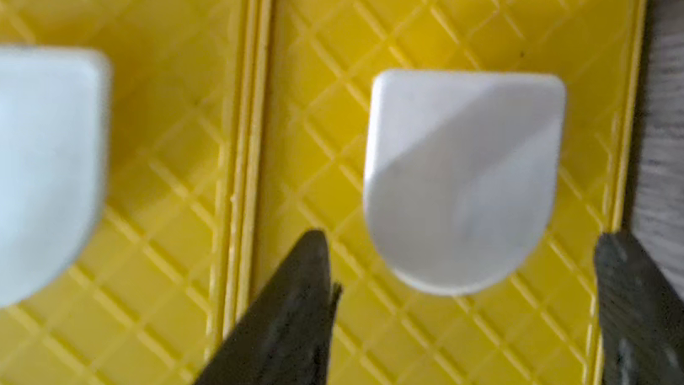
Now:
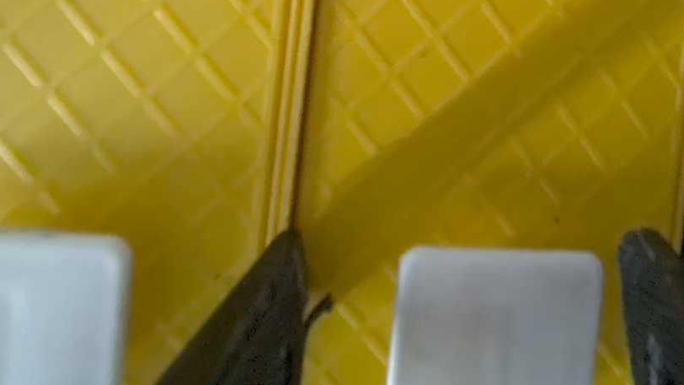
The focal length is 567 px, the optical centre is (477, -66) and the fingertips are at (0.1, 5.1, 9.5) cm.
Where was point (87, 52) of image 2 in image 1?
out of view
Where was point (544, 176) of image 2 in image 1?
[510, 13]
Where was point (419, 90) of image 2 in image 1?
out of view
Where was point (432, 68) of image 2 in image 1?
out of view
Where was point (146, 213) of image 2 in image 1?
[121, 40]
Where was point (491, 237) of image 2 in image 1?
[460, 65]
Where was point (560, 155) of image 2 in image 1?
out of view
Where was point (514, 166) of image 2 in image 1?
[481, 3]
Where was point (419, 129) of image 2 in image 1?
out of view
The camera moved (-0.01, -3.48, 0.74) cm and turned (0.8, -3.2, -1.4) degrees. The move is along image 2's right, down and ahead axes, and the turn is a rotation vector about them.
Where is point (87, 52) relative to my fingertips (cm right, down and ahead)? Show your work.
In image 1: out of view, so can't triangulate
Depth by eye ~ 9.3 cm
Right of the camera = (x - centre x) * depth / focal length = (87 - 477) * 9.3 / 567 = -6.4 cm
Down from the camera = (y - centre y) * depth / focal length = (52 - (-66)) * 9.3 / 567 = 1.9 cm
From the fingertips = (right, down, depth) - fingertips = (-6.4, 1.9, 9.3) - (0.1, 5.1, 9.5) = (-6.5, -3.2, -0.2) cm
Is that point where the fingertips would close? no
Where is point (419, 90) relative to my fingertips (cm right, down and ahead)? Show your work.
In image 1: out of view, so can't triangulate
Depth by eye ~ 10.0 cm
Right of the camera ~ -1.0 cm
Down from the camera ~ 2.6 cm
From the fingertips = (right, down, depth) - fingertips = (-1.0, 2.6, 10.0) - (0.1, 5.1, 9.5) = (-1.1, -2.5, 0.5) cm
Is that point where the fingertips would close? no
